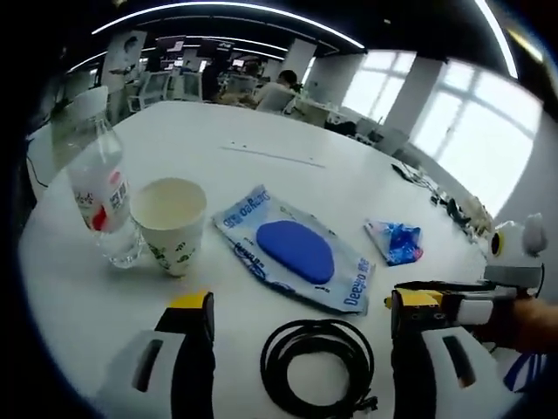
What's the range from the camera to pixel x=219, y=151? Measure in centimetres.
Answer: The camera is 38.7 centimetres from pixel x=219, y=151.
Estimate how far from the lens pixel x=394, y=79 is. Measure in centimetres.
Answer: About 238.0 centimetres.
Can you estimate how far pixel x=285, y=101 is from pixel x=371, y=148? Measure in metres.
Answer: Close to 1.313 metres.
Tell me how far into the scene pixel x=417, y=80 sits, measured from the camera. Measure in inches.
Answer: About 73.8 inches from the camera.
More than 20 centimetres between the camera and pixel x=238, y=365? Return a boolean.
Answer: False
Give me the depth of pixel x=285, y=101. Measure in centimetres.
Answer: Approximately 186.9 centimetres.
